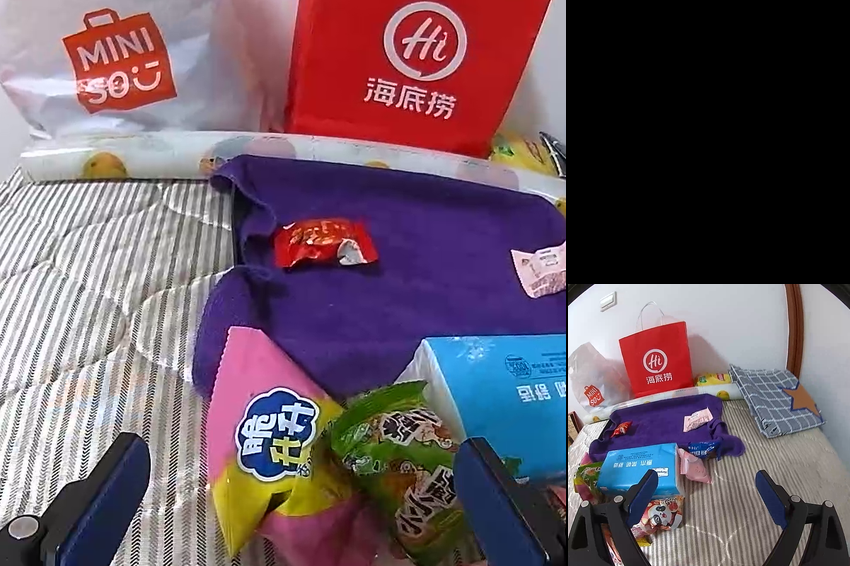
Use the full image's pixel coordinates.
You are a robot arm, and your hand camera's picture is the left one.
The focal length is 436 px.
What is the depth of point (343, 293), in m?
0.305
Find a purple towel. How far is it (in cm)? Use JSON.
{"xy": [399, 279], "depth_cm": 32.3}
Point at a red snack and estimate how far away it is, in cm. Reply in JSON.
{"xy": [326, 242], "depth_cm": 29.9}
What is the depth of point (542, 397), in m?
0.197
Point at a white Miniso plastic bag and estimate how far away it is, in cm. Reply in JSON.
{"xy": [109, 10], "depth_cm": 25.7}
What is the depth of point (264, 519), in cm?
15.6
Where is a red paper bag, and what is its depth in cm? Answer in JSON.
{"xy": [413, 31], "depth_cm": 33.6}
